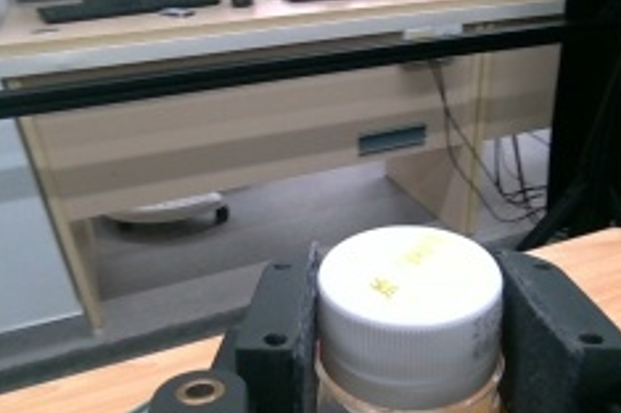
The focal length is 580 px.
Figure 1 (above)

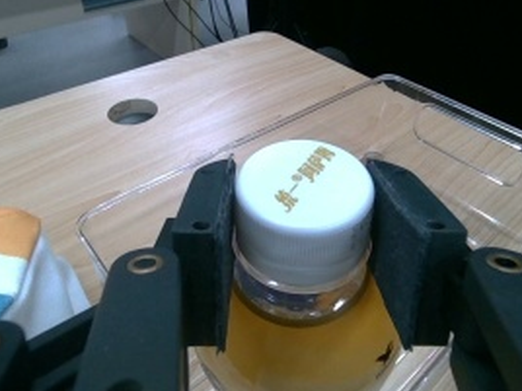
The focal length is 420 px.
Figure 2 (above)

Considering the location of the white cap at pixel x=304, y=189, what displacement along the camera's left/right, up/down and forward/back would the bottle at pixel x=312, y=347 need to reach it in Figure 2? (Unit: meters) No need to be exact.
0.00 meters left, 0.03 meters up and 0.00 meters forward

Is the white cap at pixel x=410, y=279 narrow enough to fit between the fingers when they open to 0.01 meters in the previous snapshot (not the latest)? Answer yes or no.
no

